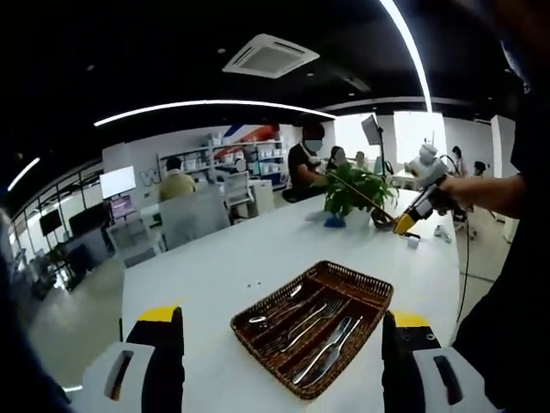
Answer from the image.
Range to the white table at <215, 267>, in centimeters?
Answer:
67.6 centimeters
Work out which of the potted green plant at <354, 185> and the brown wicker basket at <371, 291> is closer to the camera.
Answer:
The brown wicker basket
how far is it the potted green plant at <354, 185> to the brown wicker basket at <371, 291>
(in centimeters)
Answer:
46.6 centimeters
What's farther from the viewpoint: the spot at pixel <258, 225> or the spot at pixel <360, 283>?
Answer:
The spot at pixel <258, 225>
